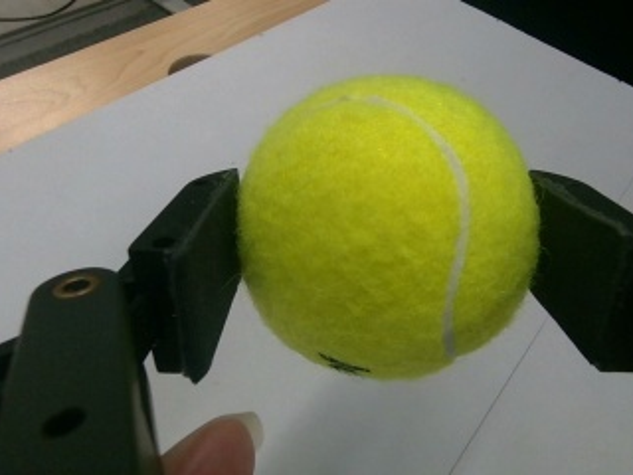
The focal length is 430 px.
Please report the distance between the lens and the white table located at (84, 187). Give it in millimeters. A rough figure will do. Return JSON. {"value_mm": 260}
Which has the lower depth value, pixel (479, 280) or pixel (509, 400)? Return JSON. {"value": "pixel (479, 280)"}
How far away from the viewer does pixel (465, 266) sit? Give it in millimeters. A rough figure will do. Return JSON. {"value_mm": 80}
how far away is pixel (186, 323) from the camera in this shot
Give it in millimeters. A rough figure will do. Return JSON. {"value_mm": 81}
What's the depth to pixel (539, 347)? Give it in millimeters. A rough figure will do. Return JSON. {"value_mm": 212}
